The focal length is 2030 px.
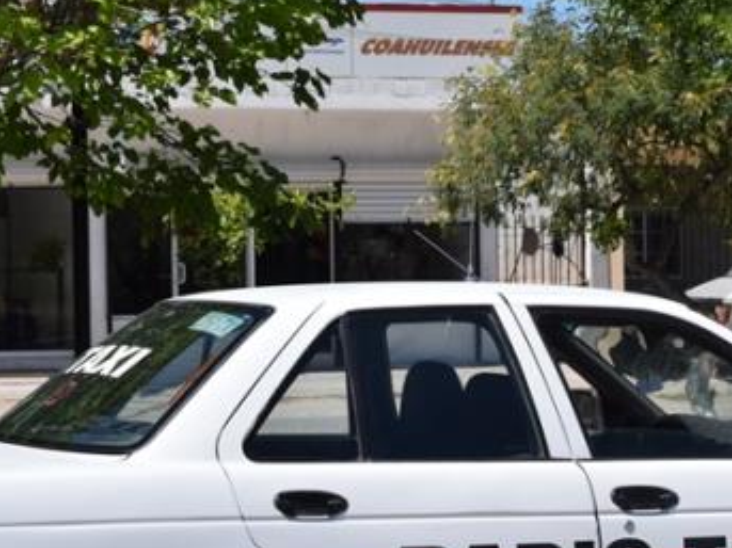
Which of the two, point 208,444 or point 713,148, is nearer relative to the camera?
point 208,444

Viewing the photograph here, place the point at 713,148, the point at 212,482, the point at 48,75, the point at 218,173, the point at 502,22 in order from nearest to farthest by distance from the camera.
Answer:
the point at 212,482, the point at 48,75, the point at 218,173, the point at 713,148, the point at 502,22

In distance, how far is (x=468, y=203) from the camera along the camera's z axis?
24.1 m

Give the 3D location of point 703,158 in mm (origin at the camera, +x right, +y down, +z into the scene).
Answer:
(3482, -1192, 20848)

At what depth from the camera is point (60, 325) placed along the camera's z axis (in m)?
30.1

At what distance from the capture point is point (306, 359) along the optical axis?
6.17 meters

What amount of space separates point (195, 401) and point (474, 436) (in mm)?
885

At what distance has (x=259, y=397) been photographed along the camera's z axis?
6.04 m

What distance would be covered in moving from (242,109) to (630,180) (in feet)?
28.5

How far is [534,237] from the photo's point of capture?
89.7ft

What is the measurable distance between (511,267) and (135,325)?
23.7 meters

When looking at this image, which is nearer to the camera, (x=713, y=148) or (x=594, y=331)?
(x=594, y=331)

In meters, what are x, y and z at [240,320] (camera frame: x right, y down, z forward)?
(-0.39, 0.15, 6.36)

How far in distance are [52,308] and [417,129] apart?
5995 millimetres

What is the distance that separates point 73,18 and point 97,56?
1054 mm

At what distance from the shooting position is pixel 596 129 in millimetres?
21192

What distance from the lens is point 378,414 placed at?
620cm

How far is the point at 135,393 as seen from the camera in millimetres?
6310

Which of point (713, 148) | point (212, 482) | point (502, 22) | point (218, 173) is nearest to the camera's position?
point (212, 482)

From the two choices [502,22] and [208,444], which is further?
[502,22]

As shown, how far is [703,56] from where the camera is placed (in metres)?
16.9

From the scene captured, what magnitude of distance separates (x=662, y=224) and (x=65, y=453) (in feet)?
78.1

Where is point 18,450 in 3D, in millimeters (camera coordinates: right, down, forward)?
(-1061, 541, 6284)
